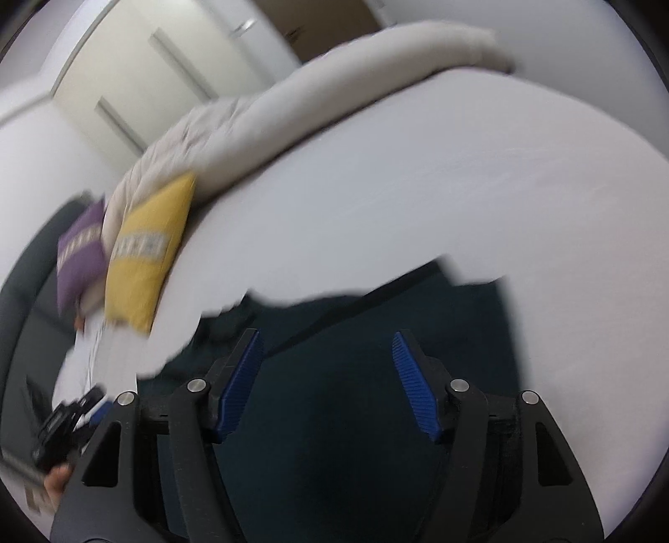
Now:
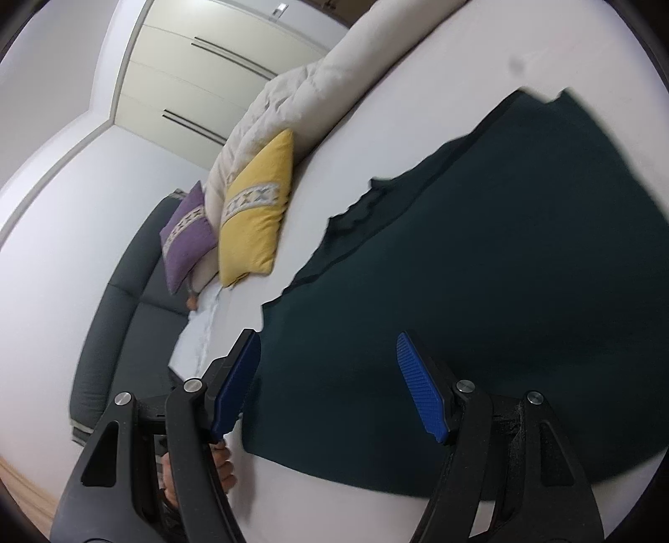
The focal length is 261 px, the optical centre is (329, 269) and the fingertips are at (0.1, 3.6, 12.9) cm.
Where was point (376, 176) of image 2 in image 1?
[253, 288]
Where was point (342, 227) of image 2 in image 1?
[213, 333]
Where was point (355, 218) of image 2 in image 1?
[225, 331]
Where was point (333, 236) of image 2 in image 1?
[202, 340]
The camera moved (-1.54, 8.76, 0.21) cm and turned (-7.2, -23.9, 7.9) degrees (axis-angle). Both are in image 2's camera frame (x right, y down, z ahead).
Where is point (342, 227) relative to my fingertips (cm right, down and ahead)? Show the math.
In image 1: (213, 333)
Lens distortion: too large to triangulate
Depth ≈ 24.7 cm
Right of the camera = (x - centre x) * depth / focal length = (342 - 329) * 24.7 / 261 = 1.2 cm
Down from the camera = (y - centre y) * depth / focal length = (227 - 269) * 24.7 / 261 = -4.0 cm
Offset = (right, down, depth) - fingertips = (1.2, -4.0, 24.7) - (0.1, 3.6, 12.9) = (1.1, -7.6, 11.8) cm
Between the fingers? no
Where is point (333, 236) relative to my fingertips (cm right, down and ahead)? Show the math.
In image 1: (202, 340)
Lens distortion: too large to triangulate
Depth ≈ 25.7 cm
Right of the camera = (x - centre x) * depth / focal length = (333 - 329) * 25.7 / 261 = 0.4 cm
Down from the camera = (y - centre y) * depth / focal length = (236 - 269) * 25.7 / 261 = -3.2 cm
Offset = (right, down, depth) - fingertips = (0.4, -3.2, 25.7) - (0.1, 3.6, 12.9) = (0.3, -6.8, 12.8) cm
Between the fingers? no
